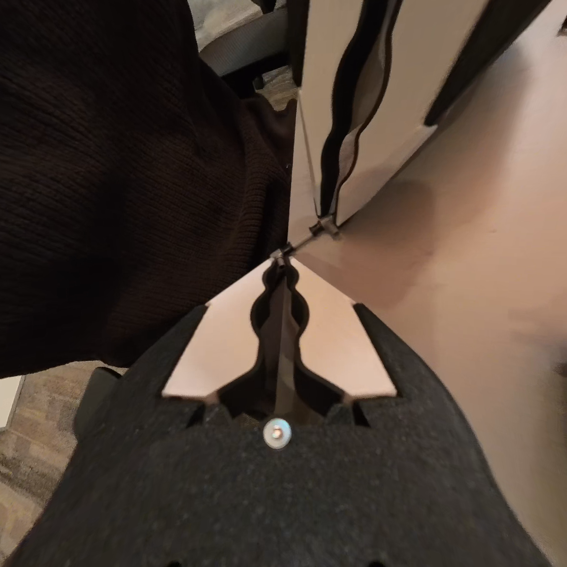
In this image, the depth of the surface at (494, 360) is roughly 105 millimeters.
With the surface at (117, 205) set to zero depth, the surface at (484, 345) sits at -78 millimeters.
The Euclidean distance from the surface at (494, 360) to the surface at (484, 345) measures 7 millimeters.
